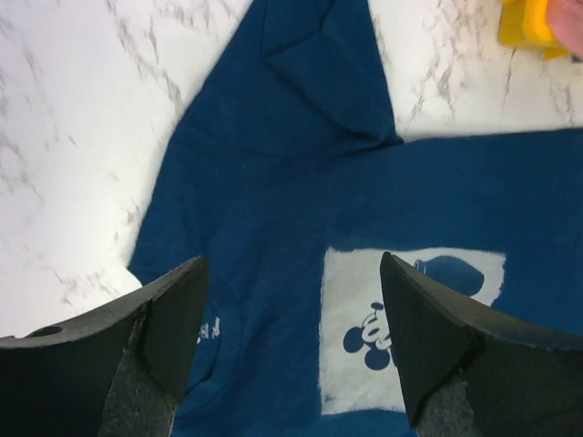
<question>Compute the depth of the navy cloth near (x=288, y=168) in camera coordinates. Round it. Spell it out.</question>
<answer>thirty-four centimetres</answer>
